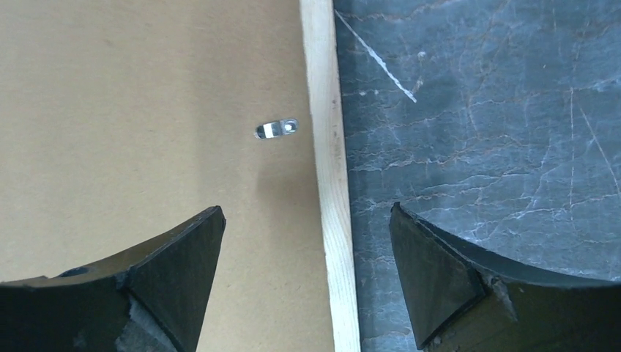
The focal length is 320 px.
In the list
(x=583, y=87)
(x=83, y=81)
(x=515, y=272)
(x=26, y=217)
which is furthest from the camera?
(x=26, y=217)

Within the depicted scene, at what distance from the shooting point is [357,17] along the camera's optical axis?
161mm

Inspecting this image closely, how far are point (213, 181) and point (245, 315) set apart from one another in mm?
89

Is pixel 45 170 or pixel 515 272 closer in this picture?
pixel 515 272

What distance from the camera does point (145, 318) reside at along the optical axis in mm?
78

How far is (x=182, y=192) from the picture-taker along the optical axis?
0.188 metres

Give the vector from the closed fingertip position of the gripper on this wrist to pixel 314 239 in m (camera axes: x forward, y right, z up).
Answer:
(0.038, 0.005, -0.020)

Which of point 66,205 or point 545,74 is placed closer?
point 545,74

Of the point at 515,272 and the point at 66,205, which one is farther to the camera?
the point at 66,205

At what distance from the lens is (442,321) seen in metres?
0.090

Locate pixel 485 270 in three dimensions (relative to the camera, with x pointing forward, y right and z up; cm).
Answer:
(7.4, 4.1, -2.2)

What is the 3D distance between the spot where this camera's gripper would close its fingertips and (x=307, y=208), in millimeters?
36

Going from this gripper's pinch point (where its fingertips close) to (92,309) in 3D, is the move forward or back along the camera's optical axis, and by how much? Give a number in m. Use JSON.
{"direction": "back", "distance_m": 0.090}

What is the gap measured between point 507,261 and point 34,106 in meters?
0.253

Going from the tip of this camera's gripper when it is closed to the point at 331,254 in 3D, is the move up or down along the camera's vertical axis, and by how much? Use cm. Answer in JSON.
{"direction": "down", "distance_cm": 2.5}

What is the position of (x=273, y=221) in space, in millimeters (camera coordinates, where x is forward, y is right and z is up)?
(189, -21, -26)

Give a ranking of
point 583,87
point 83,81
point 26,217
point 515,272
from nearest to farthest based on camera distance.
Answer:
point 515,272, point 583,87, point 83,81, point 26,217

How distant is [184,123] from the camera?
0.183m

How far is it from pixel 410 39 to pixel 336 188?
85 mm

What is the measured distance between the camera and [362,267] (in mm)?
192

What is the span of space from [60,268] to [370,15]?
25.2 cm

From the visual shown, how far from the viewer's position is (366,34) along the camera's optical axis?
6.39 inches

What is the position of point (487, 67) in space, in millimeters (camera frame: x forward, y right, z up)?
(158, 90, 55)

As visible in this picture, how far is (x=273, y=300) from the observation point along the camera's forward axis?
19.9 centimetres

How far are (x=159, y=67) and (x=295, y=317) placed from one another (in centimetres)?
17.0

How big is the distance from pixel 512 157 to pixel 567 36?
0.201ft

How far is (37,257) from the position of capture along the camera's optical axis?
21.4 centimetres
